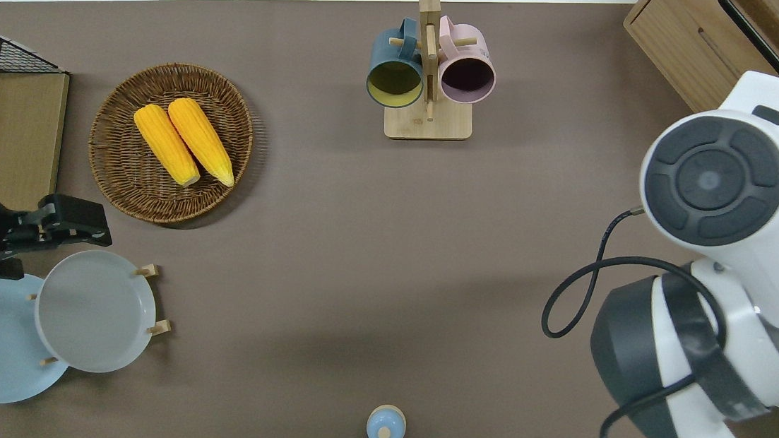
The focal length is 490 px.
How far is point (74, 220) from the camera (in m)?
0.441
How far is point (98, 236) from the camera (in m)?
0.498
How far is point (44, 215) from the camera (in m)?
0.427
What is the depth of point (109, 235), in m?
0.513
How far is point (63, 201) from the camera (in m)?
0.438
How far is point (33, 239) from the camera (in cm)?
44.3
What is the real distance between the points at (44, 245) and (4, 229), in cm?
4.8
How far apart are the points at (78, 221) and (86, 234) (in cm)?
3.8
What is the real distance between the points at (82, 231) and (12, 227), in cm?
6.2
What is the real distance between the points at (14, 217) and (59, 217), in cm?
3.2
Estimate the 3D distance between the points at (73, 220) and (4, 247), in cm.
5.6
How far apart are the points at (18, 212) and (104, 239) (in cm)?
9.4
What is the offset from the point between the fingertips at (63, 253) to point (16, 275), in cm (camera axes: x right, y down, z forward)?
-3.6, 2.1, -1.5
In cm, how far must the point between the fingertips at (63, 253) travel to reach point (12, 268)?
4.5
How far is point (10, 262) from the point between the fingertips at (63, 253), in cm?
4.5
